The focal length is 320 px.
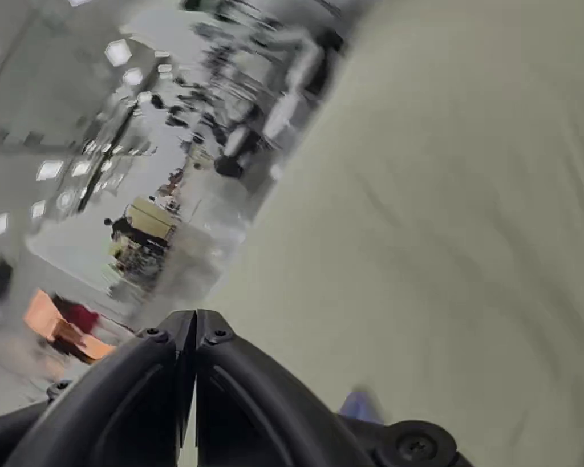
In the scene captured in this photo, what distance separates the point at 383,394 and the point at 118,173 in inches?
332.55

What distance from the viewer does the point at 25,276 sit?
5651 millimetres

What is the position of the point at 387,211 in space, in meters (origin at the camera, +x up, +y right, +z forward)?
(0.031, 0.158, 0.527)

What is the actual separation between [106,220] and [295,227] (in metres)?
8.151

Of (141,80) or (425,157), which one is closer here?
(425,157)

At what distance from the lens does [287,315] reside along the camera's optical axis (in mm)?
650

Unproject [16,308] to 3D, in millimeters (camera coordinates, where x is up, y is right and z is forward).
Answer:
(-2155, -6266, 5662)

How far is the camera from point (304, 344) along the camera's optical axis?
0.553 meters

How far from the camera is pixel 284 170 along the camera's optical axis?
1.141 metres

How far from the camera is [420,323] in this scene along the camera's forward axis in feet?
1.220

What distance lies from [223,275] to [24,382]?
7.677 m

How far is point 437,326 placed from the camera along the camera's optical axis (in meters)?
0.348

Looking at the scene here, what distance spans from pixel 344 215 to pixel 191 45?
609.9 cm

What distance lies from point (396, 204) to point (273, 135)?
52.18 inches

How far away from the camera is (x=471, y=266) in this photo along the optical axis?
342mm

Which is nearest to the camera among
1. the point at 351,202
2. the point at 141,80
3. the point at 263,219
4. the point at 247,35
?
the point at 351,202

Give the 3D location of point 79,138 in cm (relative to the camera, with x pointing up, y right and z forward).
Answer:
(237.8, -541.0, 679.8)

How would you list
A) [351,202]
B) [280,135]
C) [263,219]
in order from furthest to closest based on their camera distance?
[280,135], [263,219], [351,202]

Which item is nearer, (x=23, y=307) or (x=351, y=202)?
(x=351, y=202)

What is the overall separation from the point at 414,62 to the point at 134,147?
8.135m

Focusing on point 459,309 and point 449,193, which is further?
point 449,193

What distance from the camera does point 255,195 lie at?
128.65 inches

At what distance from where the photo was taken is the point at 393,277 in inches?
17.74
